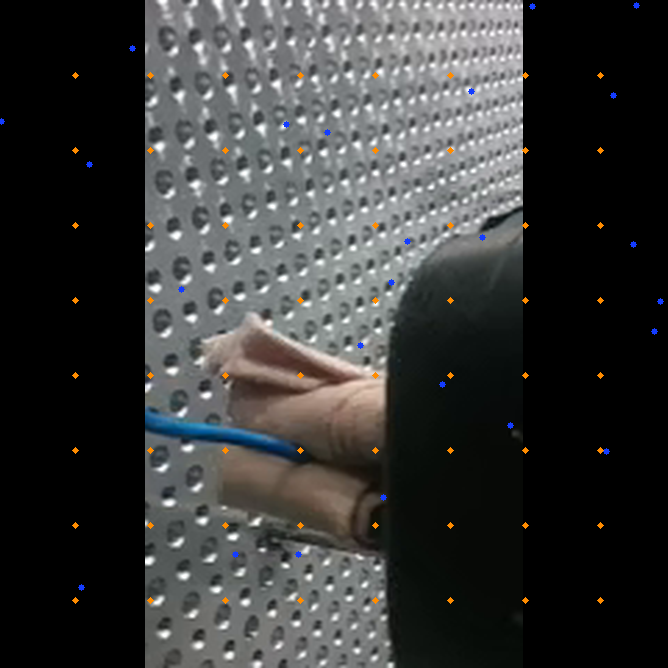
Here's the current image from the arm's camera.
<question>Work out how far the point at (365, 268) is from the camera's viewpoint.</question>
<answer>Approximately 15.4 inches</answer>
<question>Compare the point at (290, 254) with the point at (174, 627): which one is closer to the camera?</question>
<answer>The point at (174, 627)</answer>
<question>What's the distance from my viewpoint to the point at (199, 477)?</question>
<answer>Approximately 11.5 inches</answer>
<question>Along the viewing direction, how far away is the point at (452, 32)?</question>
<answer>Approximately 18.2 inches</answer>
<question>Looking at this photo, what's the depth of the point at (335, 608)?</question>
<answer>Approximately 14.8 inches</answer>
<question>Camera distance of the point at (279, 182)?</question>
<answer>Approximately 13.1 inches</answer>
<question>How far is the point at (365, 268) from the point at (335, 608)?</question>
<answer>Approximately 6.1 inches</answer>
